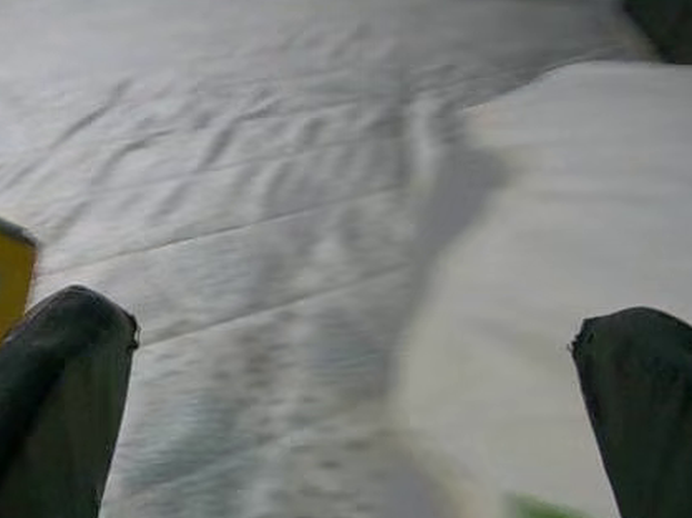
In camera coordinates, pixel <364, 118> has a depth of 75.4 cm.
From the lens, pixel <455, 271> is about 31.6 cm away.
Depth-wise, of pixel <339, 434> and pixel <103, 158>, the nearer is pixel <339, 434>.
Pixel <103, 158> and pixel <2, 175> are 8.8 cm apart.
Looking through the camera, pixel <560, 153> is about 34.7 cm away.
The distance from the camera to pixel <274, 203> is 58.2 cm.
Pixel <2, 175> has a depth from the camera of 58.2 cm.
